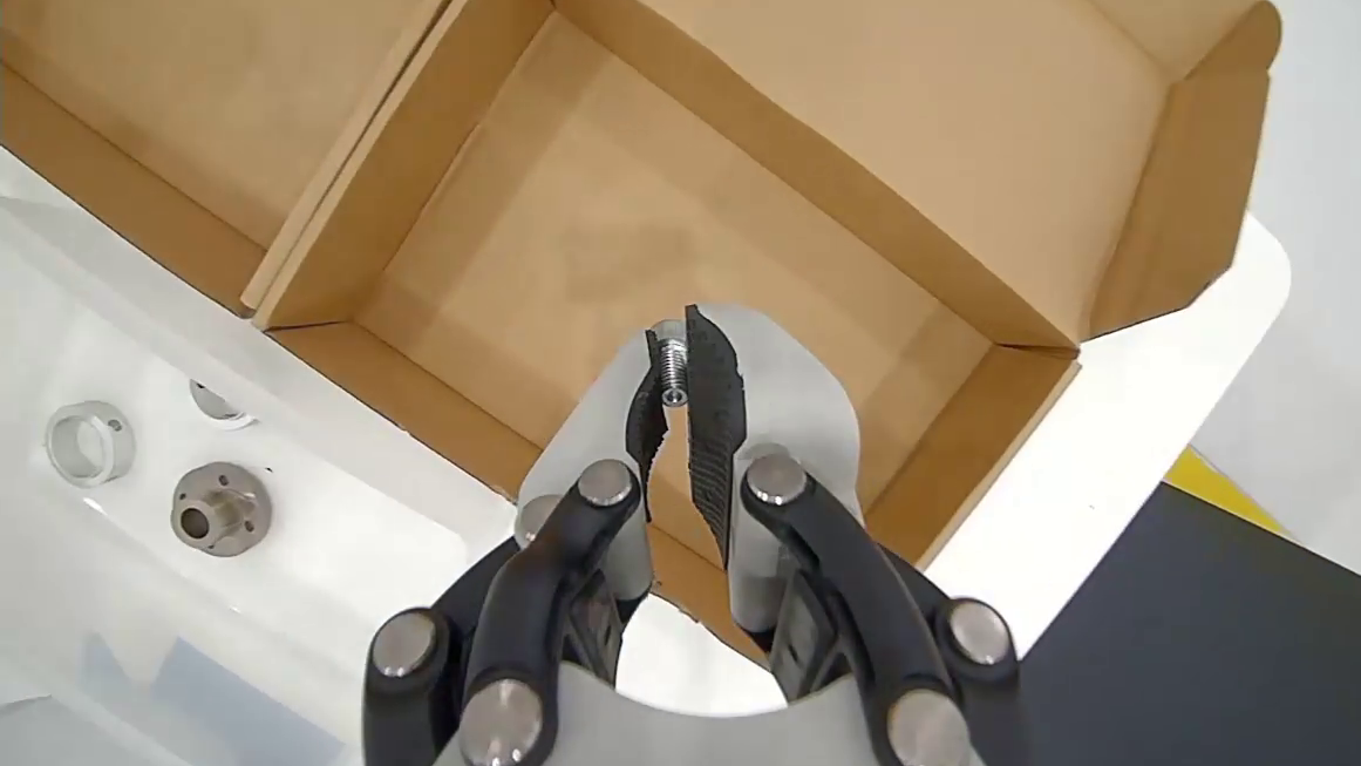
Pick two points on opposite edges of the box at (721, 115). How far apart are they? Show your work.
Physical span ≈ 38.1 cm
Edges: (392, 60), (1244, 204)
Span in the image = √((1244 − 392)² + (204 − 60)²) = 864 px
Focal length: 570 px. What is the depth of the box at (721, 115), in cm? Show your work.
Depth = focal length × physical span / span in the image = 570 × 38.1 / 864 = 25.1 cm
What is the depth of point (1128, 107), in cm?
30.5
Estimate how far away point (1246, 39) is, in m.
0.291
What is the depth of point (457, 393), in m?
0.316
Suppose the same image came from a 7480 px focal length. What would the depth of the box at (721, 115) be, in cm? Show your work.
Depth = focal length × physical span / span in the image = 7480 × 38.1 / 864 = 329.8 cm
